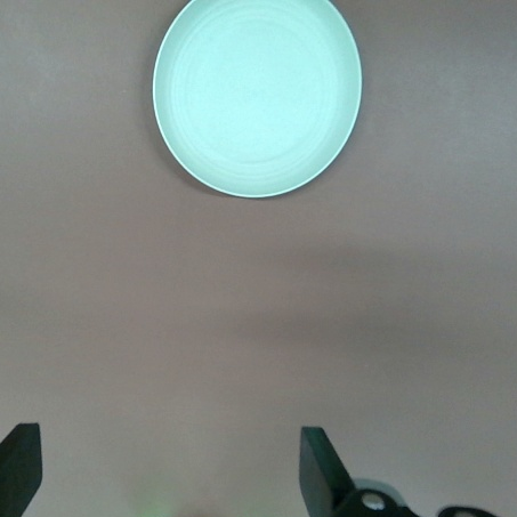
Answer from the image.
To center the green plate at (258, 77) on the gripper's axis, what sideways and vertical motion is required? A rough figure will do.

Right by 75 millimetres; up by 242 millimetres.

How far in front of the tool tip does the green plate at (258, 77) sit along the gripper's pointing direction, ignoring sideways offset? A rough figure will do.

356 millimetres.

